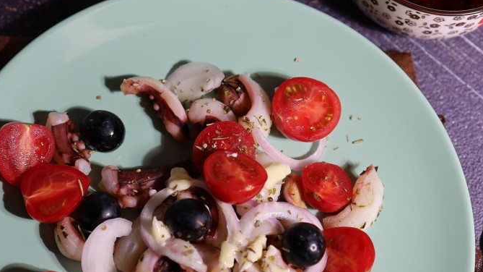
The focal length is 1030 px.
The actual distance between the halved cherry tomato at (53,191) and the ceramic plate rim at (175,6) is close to 12.0 cm.
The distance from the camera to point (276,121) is 51.0 cm.
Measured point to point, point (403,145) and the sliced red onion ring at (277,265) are 9.8 cm apart.
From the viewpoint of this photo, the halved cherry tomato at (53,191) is 47.7 cm away.
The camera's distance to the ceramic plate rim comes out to 52.6 cm.
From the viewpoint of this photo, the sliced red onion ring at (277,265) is 47.4 cm away.
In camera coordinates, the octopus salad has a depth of 47.3 cm.
